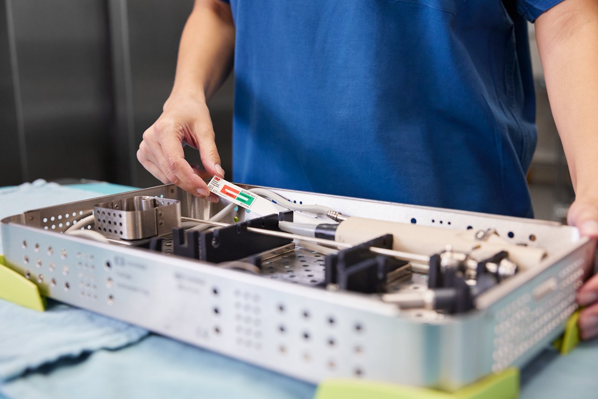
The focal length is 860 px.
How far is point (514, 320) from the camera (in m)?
0.719
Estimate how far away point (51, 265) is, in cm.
86.9
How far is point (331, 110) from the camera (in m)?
1.202
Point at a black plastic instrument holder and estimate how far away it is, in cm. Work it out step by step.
Pixel: (239, 240)
Opposite edges: (200, 251), (279, 231)
Apparent span = sqrt((279 - 200)^2 + (251 - 231)^2) = 81 px
Actual span ≈ 8.5 cm
Depth = focal length * actual span / apparent span = 860 * 8.5 / 81 = 90.2 cm
